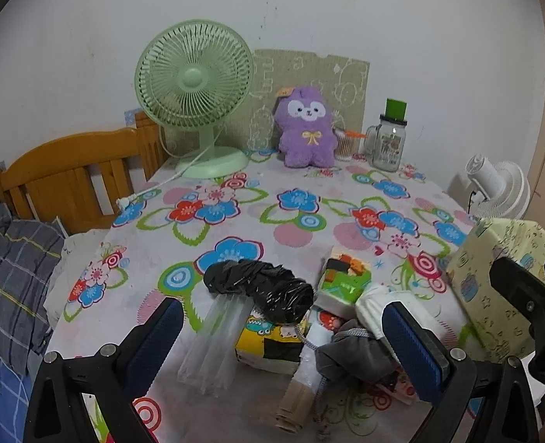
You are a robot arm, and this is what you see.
Find the depth of the yellow tissue pack at 271,345.
1) 16.7 centimeters
2) 4.7 centimeters
3) 2.5 centimeters
4) 8.9 centimeters
1
How much distance separates the camera from the green fan at 196,96?
1) 50.9 centimeters
2) 35.4 centimeters
2
What's the range from the camera to the black plastic bag roll at 260,290?
1) 18.1 centimeters
2) 6.6 centimeters
3) 10.9 centimeters
4) 4.0 centimeters
1
camera distance: the green packet at 343,281 less than the purple plush toy at 306,131?
1) Yes
2) No
1
What's the range from the camera to the bench at 240,232?
1) 9.6 centimeters
2) 17.9 centimeters
3) 33.3 centimeters
3
Need the closer of the spot at 276,259 and the spot at 302,380 to the camera.
1) the spot at 302,380
2) the spot at 276,259
1
